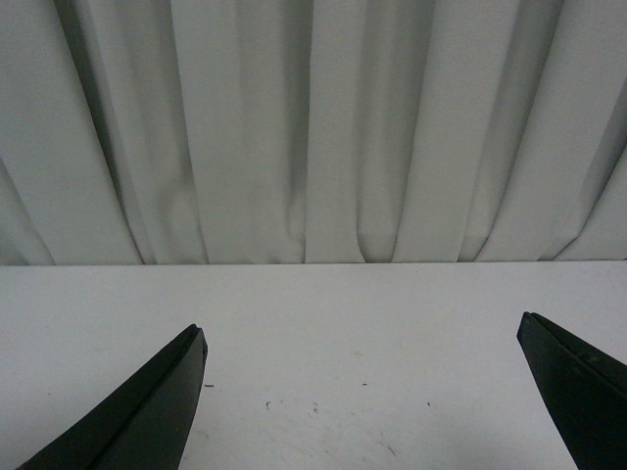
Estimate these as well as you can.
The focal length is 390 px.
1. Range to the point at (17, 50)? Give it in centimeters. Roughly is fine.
Depth: 40 cm.
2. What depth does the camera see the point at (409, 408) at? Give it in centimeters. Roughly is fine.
The camera is 37 cm from the point at (409, 408).
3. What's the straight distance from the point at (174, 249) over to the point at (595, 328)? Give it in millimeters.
Estimated: 559 mm.
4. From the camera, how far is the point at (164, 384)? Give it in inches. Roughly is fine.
About 3 in.
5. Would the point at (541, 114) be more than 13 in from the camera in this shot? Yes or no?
yes
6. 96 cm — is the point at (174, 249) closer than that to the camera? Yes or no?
yes
